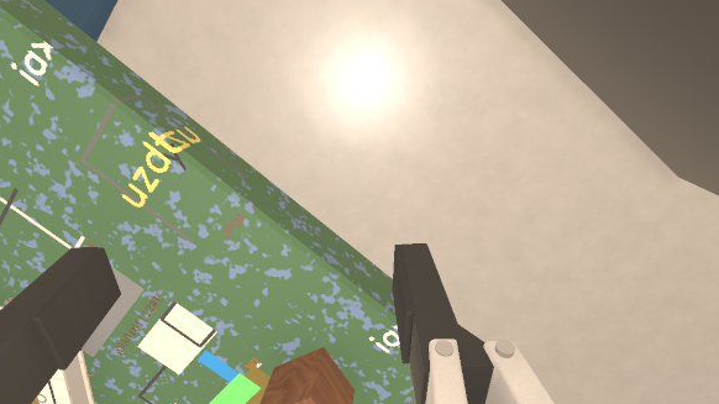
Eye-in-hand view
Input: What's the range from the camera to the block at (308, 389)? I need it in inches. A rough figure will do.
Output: Around 6 in.
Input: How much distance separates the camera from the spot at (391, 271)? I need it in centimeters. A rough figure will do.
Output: The depth is 111 cm.
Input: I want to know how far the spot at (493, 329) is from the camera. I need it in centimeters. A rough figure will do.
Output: 114 cm, roughly.
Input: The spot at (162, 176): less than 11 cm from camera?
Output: no
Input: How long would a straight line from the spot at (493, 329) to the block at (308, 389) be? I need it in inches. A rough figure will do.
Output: ~44 in
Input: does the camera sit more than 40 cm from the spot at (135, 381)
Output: no
